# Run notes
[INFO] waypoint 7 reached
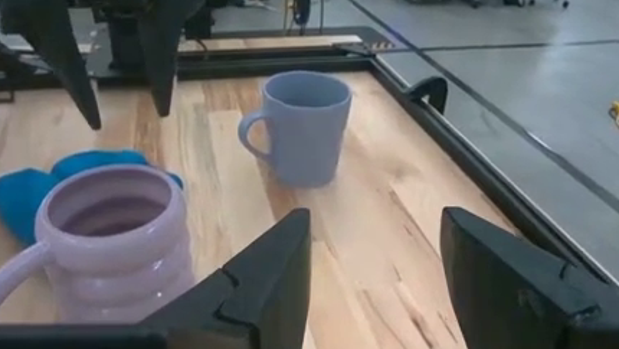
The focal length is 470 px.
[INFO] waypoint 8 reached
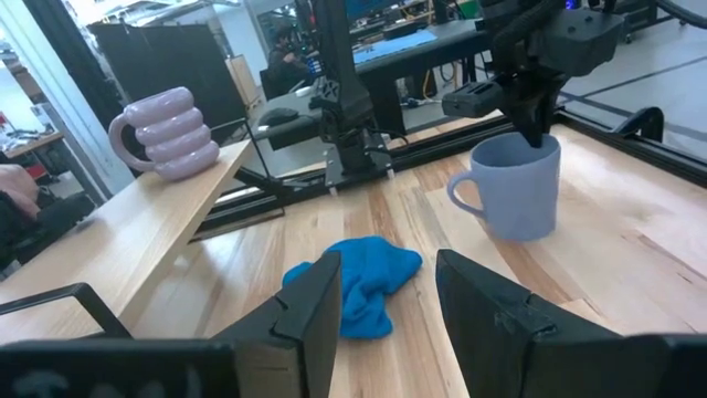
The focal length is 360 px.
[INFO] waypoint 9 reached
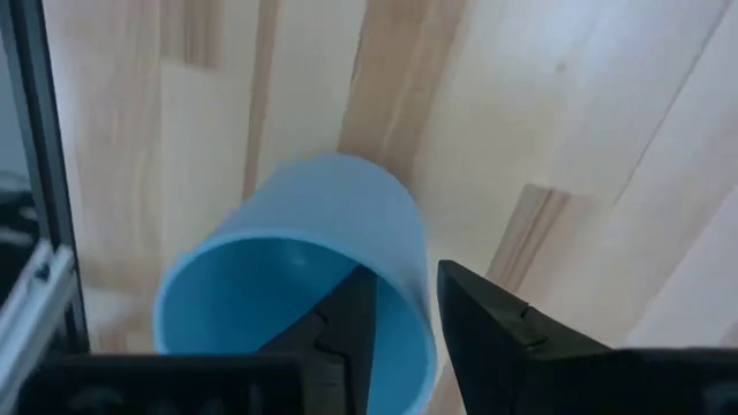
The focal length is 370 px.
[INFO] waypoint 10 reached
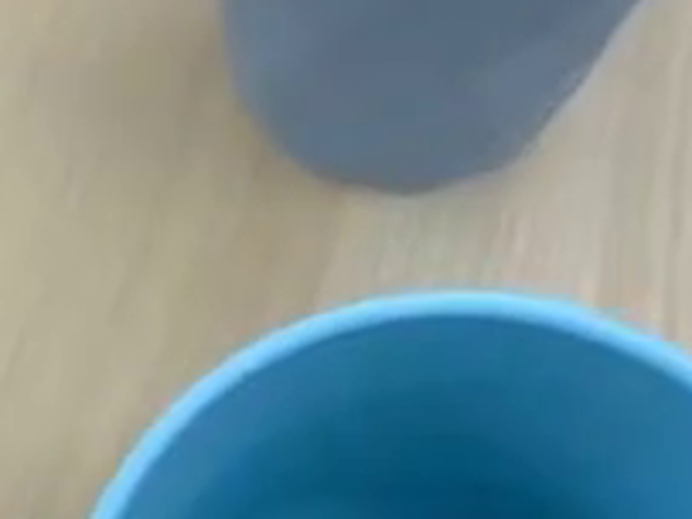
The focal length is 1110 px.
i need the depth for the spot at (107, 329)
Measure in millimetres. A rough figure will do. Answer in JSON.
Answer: {"value_mm": 218}
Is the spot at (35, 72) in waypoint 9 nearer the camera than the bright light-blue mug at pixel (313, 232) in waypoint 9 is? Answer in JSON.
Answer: {"value": false}
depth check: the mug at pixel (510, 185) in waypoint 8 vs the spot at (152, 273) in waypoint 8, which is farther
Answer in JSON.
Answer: {"value": "mug at pixel (510, 185) in waypoint 8"}
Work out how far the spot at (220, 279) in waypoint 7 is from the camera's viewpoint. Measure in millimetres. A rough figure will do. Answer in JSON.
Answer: {"value_mm": 73}
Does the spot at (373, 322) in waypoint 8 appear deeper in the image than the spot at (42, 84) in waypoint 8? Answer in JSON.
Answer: {"value": false}
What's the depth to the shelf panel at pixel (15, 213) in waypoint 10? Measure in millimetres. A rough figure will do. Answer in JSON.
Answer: {"value_mm": 227}
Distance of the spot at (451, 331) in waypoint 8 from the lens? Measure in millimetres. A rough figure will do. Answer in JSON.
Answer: {"value_mm": 92}
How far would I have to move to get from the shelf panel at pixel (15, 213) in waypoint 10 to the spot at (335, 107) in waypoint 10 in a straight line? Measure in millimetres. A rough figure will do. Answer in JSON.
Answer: {"value_mm": 70}
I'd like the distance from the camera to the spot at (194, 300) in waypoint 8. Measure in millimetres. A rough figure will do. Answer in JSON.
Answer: {"value_mm": 491}
